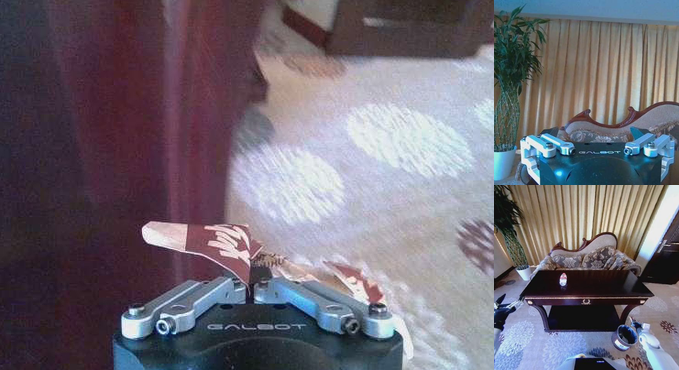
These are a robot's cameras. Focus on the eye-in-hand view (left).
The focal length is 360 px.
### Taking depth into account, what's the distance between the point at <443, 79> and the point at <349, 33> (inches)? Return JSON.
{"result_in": 19.1}

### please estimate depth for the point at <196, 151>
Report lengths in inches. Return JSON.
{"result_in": 14.7}

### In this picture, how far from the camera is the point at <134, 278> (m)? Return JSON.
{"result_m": 0.658}

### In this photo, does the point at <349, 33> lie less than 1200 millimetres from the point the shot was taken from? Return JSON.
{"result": false}

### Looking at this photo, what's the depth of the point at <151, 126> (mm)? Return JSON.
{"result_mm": 728}

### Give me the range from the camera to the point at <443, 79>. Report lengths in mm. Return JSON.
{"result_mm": 1714}

